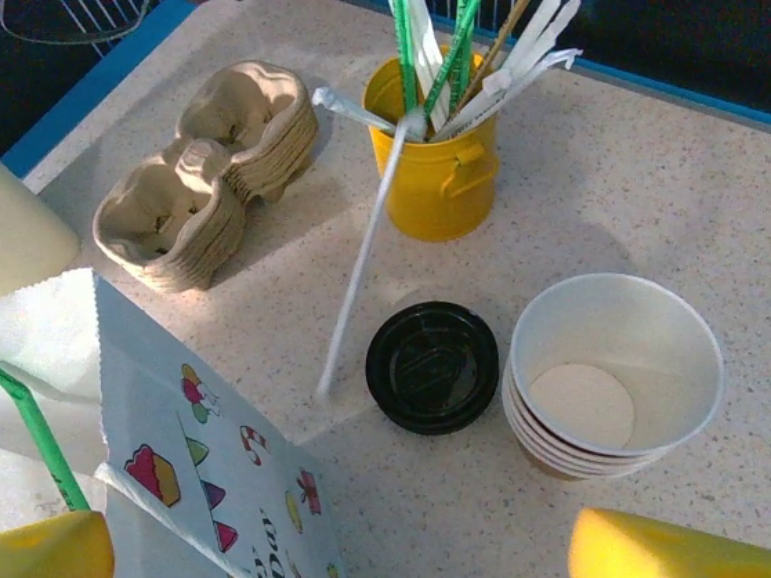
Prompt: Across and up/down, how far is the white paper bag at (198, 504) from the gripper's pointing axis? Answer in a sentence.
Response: In the end effector's frame, pointing the fingers straight at the white paper bag at (198, 504) calls for a shift of 0.045 metres left and 0.053 metres down.

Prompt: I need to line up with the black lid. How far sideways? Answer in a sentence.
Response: Measured sideways from the fingers, the position of the black lid is 0.068 metres right.

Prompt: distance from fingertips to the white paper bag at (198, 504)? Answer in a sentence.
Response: The white paper bag is located 0.094 metres from the end effector's fingertips.

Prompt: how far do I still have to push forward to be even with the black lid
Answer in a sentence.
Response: The approach depth from the fingertips to the black lid is about 0.268 metres.

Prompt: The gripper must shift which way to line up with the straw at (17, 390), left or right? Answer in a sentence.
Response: Relative to the end effector, the straw at (17, 390) falls on the left.

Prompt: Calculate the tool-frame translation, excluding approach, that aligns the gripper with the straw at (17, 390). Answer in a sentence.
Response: To center the straw at (17, 390) on the tool axis, the gripper moves 0.117 metres left and 0.032 metres down.

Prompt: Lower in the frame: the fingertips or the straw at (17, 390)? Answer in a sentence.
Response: In the frame, the fingertips appear lower than the straw at (17, 390).

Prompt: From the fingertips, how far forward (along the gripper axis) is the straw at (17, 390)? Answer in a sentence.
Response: The forward offset of the straw at (17, 390) from the gripper's fingertips along the approach axis is 0.099 metres.

